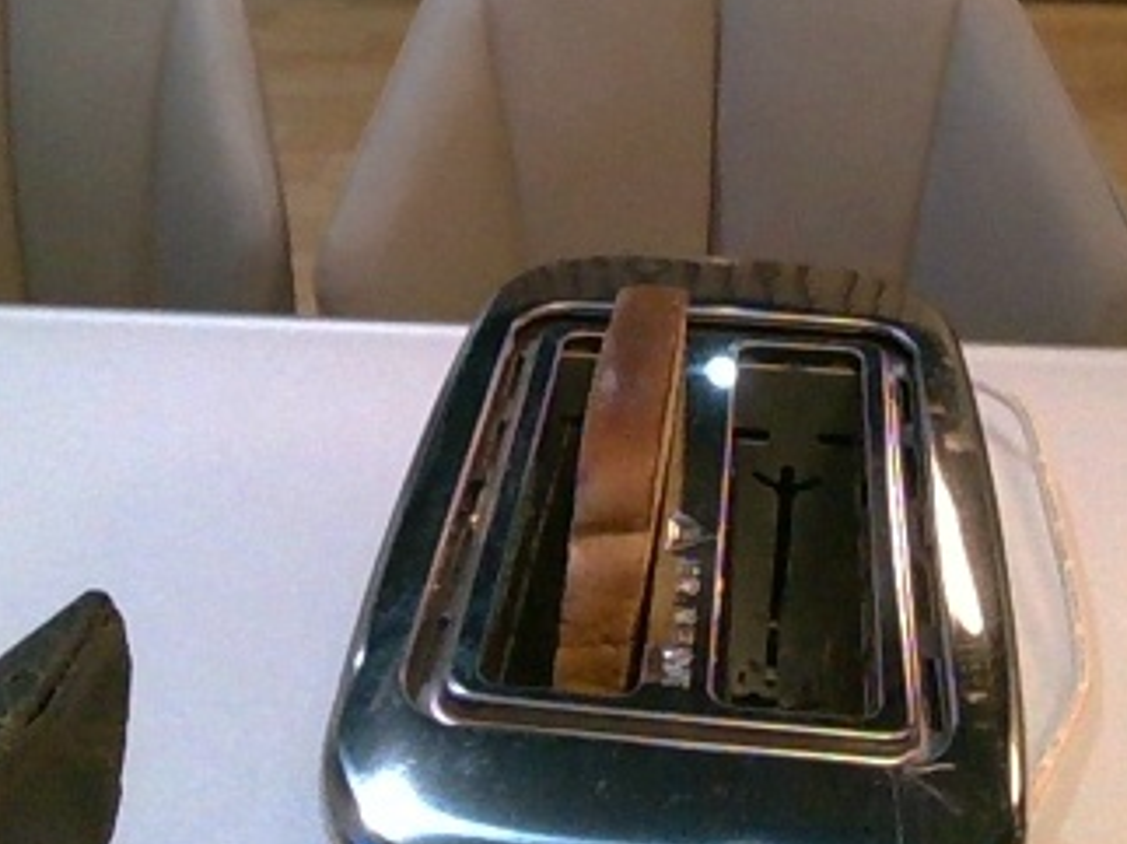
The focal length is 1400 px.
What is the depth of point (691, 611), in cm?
33.1
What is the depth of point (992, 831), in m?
0.280
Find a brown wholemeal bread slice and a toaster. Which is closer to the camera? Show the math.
Brown wholemeal bread slice: at (628, 443), depth ≈ 32.7 cm
Toaster: at (673, 779), depth ≈ 28.9 cm
Comparison: 28.9 < 32.7
Closer: toaster
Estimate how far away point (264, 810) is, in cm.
51.2
